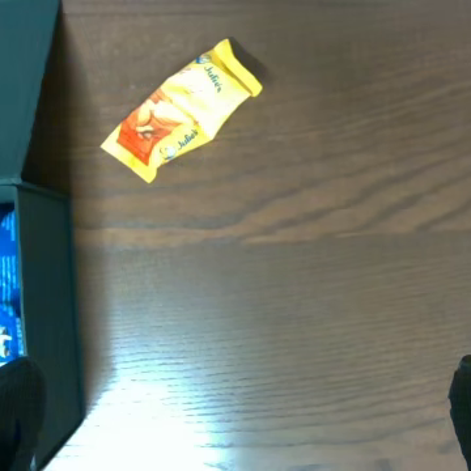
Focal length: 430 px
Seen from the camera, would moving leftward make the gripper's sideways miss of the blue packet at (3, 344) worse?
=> no
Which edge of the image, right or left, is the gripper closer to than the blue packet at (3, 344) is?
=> right
